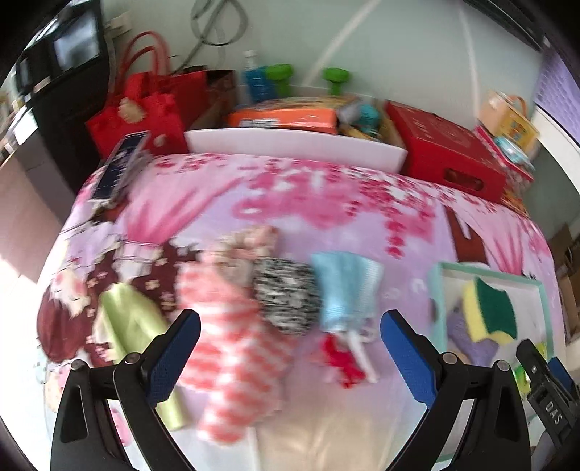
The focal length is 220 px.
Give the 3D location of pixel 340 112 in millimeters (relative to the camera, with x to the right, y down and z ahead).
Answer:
(88, -231, 318)

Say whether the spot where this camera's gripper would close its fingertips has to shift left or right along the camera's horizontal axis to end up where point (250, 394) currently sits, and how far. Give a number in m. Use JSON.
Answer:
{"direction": "left", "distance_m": 0.030}

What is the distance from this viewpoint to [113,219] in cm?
27.6

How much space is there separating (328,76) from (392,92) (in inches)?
8.07

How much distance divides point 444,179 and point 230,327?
51.3cm

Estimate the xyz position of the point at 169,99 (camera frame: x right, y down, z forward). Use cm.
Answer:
(-21.7, -27.3, 29.4)

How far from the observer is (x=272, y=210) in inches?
11.41

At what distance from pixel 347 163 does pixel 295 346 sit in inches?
12.53

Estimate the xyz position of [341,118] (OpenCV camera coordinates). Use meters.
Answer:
(0.089, -0.220, 0.322)

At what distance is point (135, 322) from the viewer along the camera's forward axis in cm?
19.6

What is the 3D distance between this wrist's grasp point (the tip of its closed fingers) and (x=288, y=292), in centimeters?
5.8

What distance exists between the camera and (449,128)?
438mm

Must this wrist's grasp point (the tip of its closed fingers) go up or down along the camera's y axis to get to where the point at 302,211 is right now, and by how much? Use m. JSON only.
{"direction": "up", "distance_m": 0.085}

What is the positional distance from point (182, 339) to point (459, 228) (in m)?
0.395

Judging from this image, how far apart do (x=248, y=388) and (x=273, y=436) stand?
63 mm

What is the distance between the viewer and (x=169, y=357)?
0.234ft

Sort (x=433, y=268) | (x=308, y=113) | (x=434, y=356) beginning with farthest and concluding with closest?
(x=308, y=113) > (x=433, y=268) > (x=434, y=356)

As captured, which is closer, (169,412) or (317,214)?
(169,412)

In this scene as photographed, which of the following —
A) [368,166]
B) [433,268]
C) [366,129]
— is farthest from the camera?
[366,129]

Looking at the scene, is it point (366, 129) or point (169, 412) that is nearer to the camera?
point (169, 412)

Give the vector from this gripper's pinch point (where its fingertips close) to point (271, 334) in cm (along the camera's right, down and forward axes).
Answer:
(-1.5, 4.2, 5.8)

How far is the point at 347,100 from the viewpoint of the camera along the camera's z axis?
14.40 inches

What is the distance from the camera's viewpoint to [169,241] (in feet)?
0.854

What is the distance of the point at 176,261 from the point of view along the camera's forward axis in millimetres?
245

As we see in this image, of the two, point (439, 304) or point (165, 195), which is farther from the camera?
point (165, 195)

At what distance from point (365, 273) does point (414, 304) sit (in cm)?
7.8

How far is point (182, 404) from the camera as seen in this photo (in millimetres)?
158
